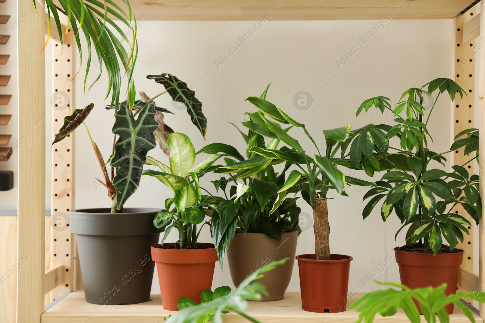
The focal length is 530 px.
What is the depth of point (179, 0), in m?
1.150
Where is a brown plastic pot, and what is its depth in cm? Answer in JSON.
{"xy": [429, 271], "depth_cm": 102.5}
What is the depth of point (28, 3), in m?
0.992
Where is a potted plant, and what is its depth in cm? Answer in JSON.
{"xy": [419, 186], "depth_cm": 99.0}
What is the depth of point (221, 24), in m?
1.332
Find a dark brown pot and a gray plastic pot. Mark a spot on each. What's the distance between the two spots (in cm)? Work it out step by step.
Dark brown pot: at (261, 256), depth ~ 110.3 cm
Gray plastic pot: at (115, 253), depth ~ 108.2 cm
Offset across the image ~ 30.0 cm
Depth offset = 110.3 - 108.2 = 2.1 cm
Total distance = sqrt(offset across the image**2 + depth offset**2) = sqrt(30.0**2 + 2.1**2) = 30.1 cm
